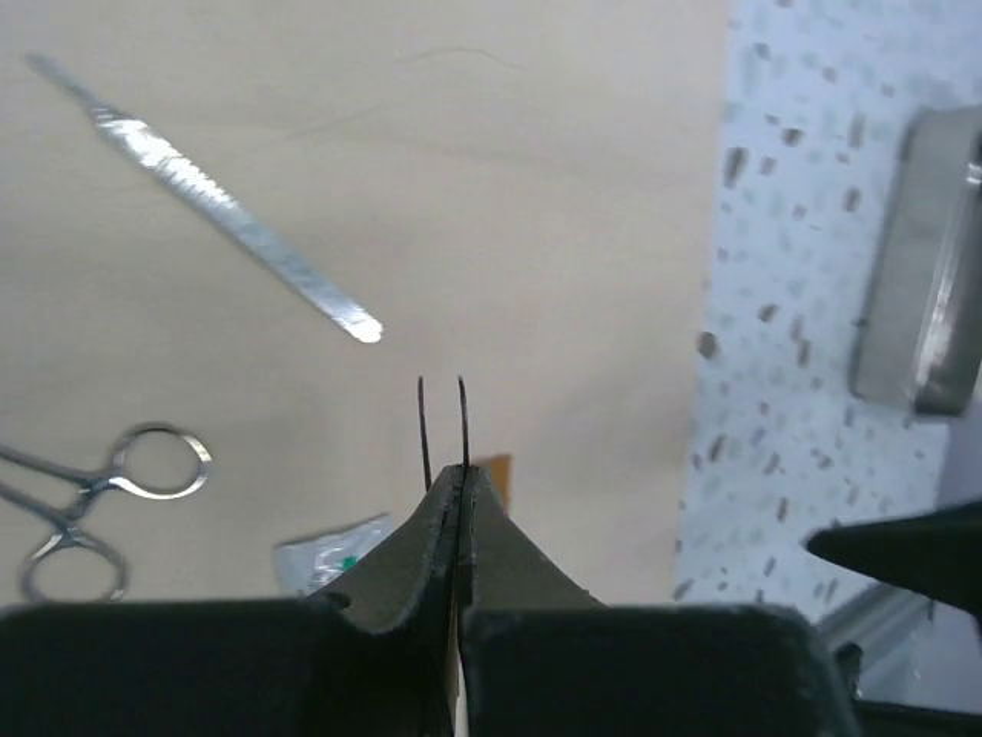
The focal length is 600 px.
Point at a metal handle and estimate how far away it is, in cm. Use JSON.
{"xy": [155, 429], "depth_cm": 18.9}
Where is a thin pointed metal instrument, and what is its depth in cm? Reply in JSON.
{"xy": [120, 129], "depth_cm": 16.9}
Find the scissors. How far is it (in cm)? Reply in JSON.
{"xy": [111, 476], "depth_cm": 18.5}
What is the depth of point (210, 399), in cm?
19.7
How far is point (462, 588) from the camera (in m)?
0.077
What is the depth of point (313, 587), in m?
0.229
